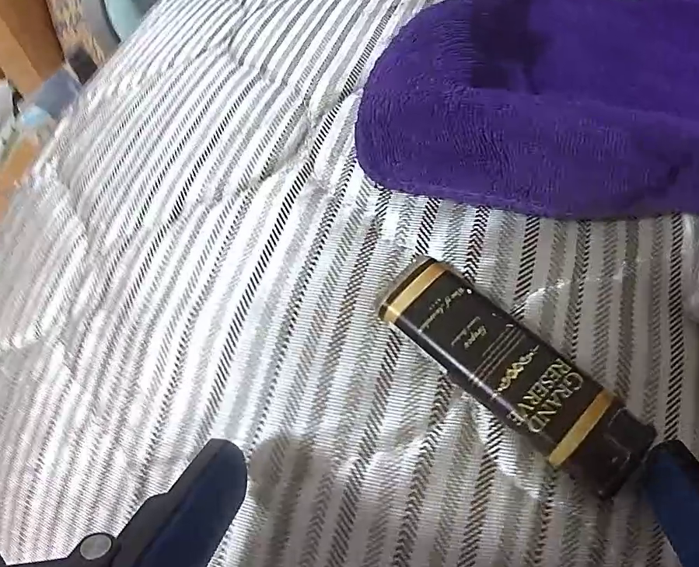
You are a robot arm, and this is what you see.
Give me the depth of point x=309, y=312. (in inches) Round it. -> 5 inches
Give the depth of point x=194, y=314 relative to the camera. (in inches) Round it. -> 6 inches
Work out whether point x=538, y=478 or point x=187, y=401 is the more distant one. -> Point x=187, y=401
